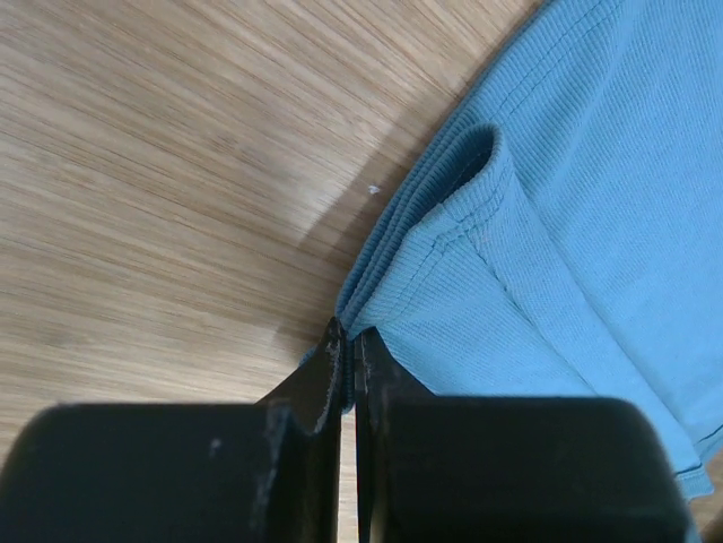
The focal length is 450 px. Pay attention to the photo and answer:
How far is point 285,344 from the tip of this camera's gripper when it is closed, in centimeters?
2.4

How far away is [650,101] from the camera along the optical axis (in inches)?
6.78

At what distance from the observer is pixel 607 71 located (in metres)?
0.15

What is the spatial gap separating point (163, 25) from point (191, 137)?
0.082 ft

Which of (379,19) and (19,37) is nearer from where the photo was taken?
(19,37)

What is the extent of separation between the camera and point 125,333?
0.419 ft

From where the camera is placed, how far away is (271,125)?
0.387 ft

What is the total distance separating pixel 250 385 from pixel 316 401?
8.0cm

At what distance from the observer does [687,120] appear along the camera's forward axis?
18.6cm

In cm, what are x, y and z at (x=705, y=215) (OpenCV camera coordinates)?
(17.4, -3.0, 22.2)

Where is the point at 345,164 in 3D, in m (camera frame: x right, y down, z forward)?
(-0.005, -0.032, 0.131)

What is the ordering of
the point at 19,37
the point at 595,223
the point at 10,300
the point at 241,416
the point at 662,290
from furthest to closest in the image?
the point at 662,290 → the point at 595,223 → the point at 10,300 → the point at 19,37 → the point at 241,416

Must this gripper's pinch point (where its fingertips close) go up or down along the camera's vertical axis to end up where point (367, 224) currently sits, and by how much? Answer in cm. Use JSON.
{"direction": "up", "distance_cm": 3.4}

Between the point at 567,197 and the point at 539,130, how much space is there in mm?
35

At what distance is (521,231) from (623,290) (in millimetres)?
90

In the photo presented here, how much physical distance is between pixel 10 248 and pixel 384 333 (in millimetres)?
111

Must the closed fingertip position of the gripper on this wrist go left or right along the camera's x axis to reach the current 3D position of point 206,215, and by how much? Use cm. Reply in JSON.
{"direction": "left", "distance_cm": 4.0}

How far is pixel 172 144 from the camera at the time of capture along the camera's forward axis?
11.1cm

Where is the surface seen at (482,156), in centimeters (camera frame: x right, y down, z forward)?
(4.1, -4.0, 14.9)

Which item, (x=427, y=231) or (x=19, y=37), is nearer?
(x=19, y=37)

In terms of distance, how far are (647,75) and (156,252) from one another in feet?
0.60

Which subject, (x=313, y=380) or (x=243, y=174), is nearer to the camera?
(x=313, y=380)

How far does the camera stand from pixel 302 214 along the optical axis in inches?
5.23

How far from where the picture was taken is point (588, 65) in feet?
0.49

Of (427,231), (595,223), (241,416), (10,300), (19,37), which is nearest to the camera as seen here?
(241,416)

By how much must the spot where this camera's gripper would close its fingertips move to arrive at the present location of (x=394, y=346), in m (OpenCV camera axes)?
(0.015, 0.009, 0.018)

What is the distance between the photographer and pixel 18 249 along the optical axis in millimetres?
108
